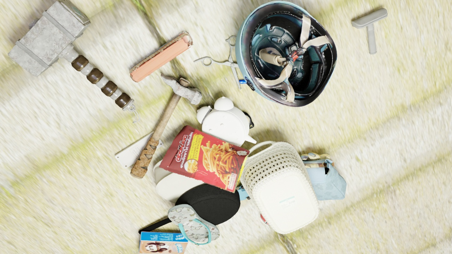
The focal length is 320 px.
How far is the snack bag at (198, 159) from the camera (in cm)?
85.5
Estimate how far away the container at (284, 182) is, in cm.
89.8
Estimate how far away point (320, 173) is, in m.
0.961
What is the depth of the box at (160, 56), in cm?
82.2
